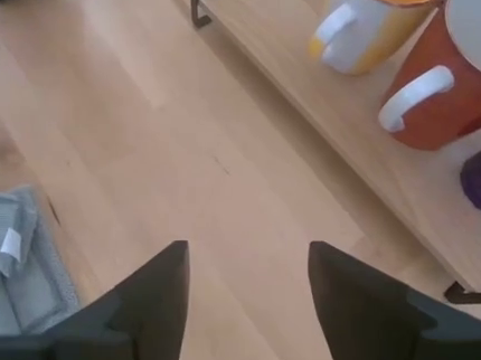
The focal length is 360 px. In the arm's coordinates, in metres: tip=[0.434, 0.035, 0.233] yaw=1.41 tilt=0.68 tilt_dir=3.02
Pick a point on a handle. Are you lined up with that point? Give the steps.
Handle: pixel (432, 83)
Spot straight below the gripper: (239, 302)
Offset right in the picture ≈ 0.127 m
Offset up in the picture ≈ 0.134 m
Picture right, in the arm's axes = (cos(yaw), sin(yaw)) = (cos(1.41), sin(1.41)) = (0.160, 0.987)
Picture up, in the arm's axes = (-sin(yaw), cos(yaw)) = (-0.987, 0.160)
Move = offset right × picture right + offset up × picture up = 0.127 × (0.160, 0.987) + 0.134 × (-0.987, 0.160) = (-0.112, 0.147) m
Target = tip + move = (0.434, 0.035) + (-0.112, 0.147) = (0.322, 0.182) m
Length of the move = √((-0.112)² + 0.147²) = 0.185 m
Lined up (within 0.02 m)? 0.185 ≥ 0.02, so no
